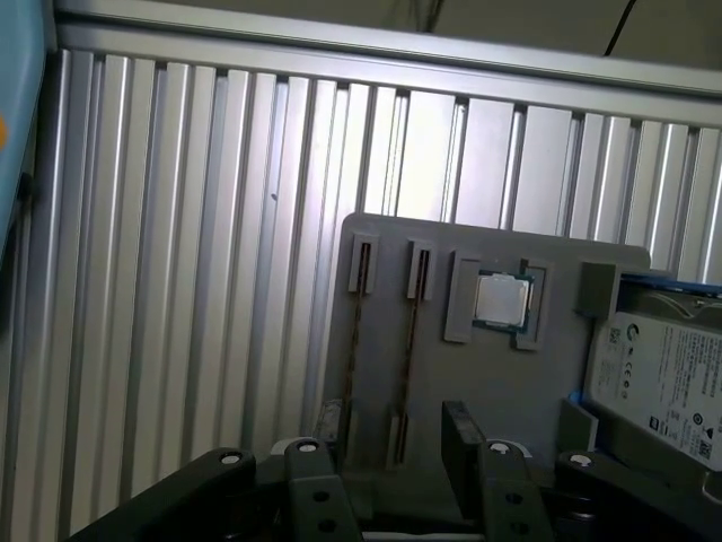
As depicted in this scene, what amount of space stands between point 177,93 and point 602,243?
294 mm

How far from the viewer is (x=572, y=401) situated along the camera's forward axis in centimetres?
29.1

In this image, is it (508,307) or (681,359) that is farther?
(508,307)

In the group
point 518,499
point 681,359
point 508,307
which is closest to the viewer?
point 518,499

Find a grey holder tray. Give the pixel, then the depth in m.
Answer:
(496,254), 0.288 m

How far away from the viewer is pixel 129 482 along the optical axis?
303mm

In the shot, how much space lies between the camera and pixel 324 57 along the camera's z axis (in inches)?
11.37

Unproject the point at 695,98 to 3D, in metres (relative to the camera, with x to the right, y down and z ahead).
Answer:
(0.221, -0.117, 0.292)

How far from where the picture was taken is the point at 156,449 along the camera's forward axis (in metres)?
0.30

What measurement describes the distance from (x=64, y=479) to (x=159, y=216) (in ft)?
0.64

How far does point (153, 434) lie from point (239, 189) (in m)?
0.18

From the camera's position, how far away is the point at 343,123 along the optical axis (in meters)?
0.29

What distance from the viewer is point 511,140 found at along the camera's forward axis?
0.29 meters

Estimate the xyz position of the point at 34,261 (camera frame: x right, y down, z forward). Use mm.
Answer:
(-218, -10, 294)

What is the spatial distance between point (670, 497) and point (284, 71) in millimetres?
289

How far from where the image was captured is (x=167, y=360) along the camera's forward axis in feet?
0.98

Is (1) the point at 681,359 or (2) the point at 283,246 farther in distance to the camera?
(2) the point at 283,246

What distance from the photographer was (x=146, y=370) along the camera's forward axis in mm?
299

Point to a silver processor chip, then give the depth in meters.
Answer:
(504, 300), 0.282 meters
